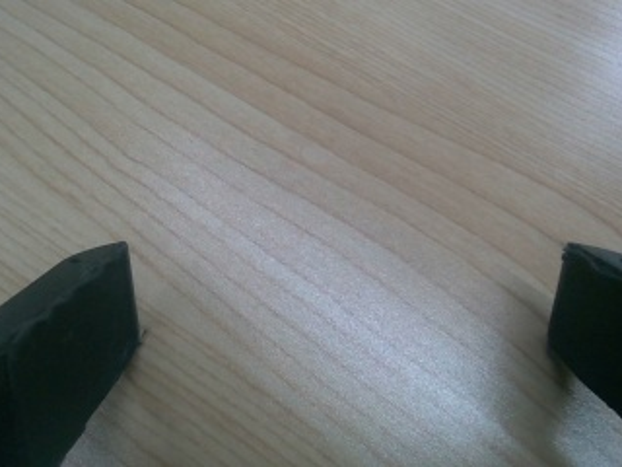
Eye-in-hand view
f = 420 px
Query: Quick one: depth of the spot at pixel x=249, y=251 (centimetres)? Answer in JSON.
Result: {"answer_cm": 10.5}
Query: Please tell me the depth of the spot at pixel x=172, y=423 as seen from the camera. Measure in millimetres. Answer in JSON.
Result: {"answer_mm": 87}
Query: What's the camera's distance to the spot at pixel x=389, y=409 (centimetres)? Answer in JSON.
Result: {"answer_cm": 8.9}
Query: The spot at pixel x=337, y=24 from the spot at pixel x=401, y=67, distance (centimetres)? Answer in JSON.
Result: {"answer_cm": 2.8}
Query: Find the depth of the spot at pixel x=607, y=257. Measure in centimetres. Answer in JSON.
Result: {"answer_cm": 7.6}
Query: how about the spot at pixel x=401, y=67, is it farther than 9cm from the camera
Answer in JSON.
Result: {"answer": true}
